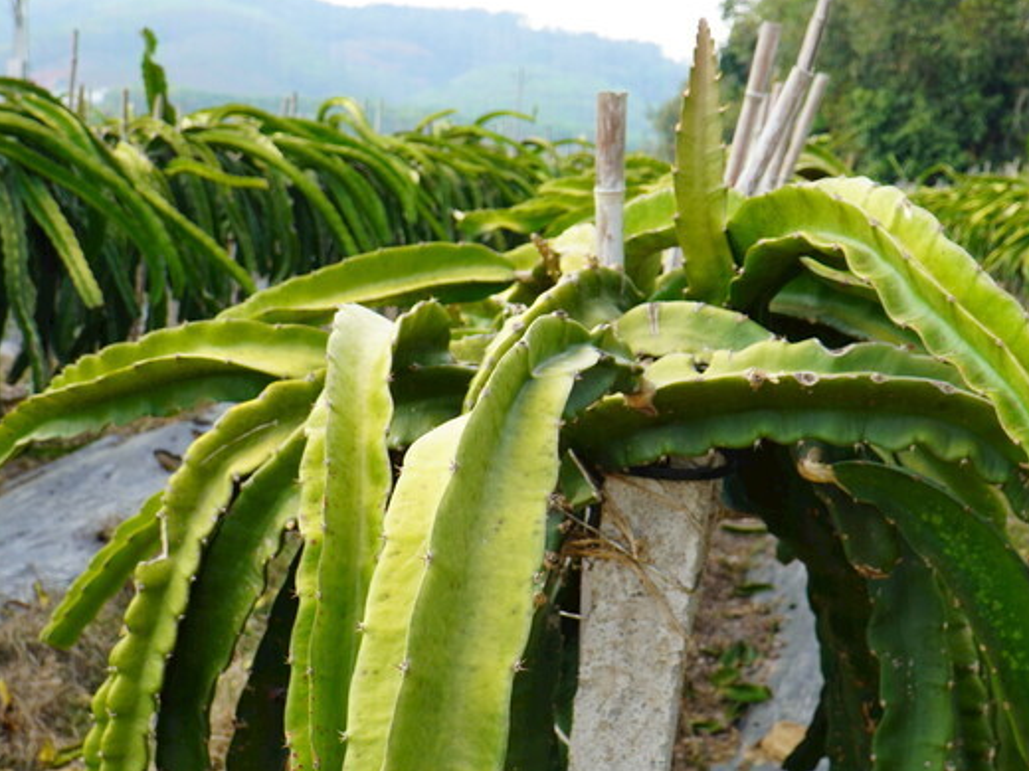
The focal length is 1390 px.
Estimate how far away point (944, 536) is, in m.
1.17
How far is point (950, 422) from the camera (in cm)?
108.7
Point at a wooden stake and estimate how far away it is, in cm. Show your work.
Location: (610, 176)
Endpoints: (608, 265), (610, 93)
Apparent size = √((610 − 608)² + (265 − 93)²) = 172 px
True size ≈ 16.0 cm
Depth = focal length × true size / apparent size = 1390 × 16.0 / 172 = 129.3 cm
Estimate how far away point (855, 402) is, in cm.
108.4
